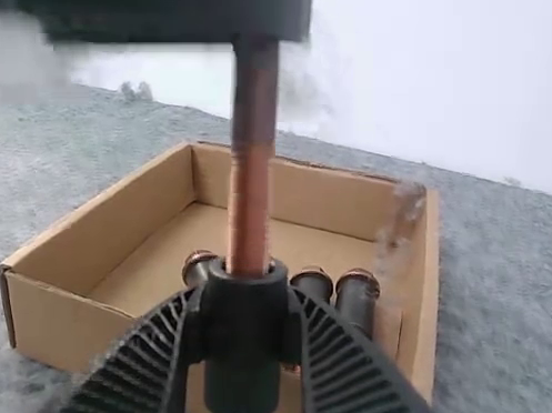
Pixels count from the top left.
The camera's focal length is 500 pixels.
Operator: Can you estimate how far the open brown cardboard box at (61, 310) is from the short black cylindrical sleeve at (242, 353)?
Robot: Roughly 12.4 cm.
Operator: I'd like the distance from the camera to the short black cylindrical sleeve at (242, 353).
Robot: It's about 11.3 cm away.
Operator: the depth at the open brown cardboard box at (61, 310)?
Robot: Somewhere near 20.7 cm.
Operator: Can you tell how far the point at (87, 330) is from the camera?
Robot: Roughly 20.6 cm from the viewpoint.
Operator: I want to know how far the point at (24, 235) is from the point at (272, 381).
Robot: 24.5 cm or so.
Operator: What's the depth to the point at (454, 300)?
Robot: About 29.7 cm from the camera.
